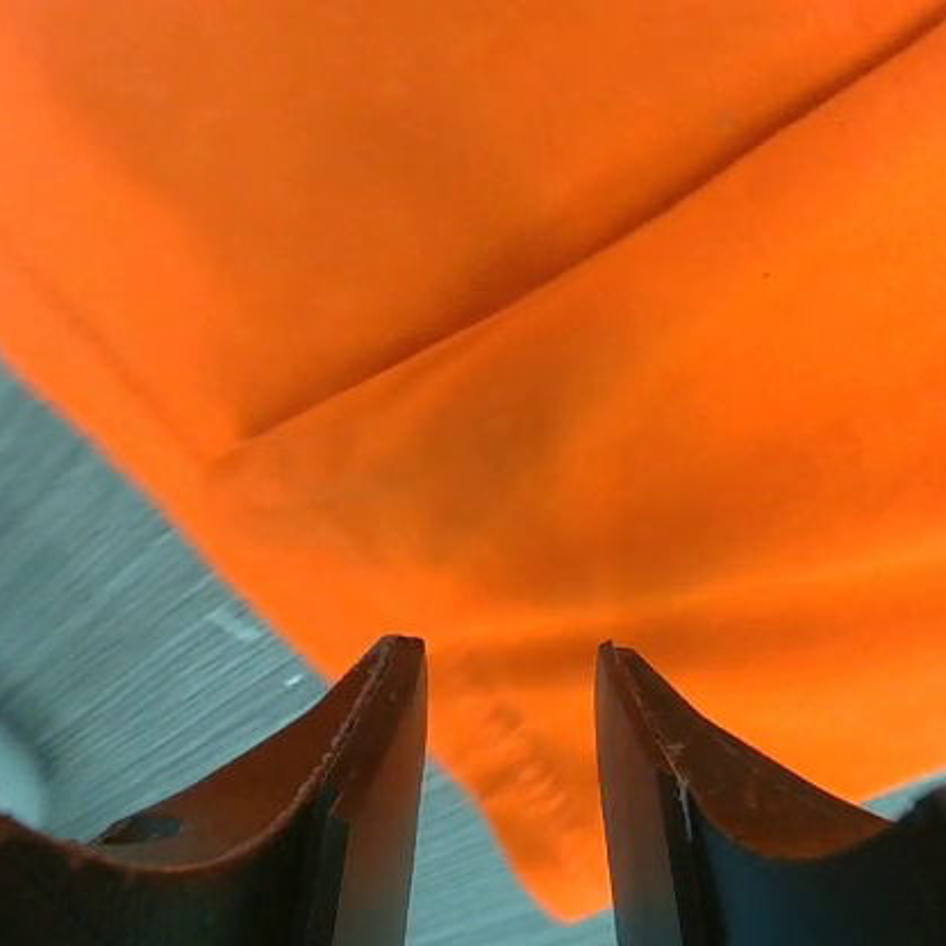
<question>Is the orange cloth at (781, 346) less than 100mm from the gripper's fingertips?</question>
<answer>Yes.</answer>
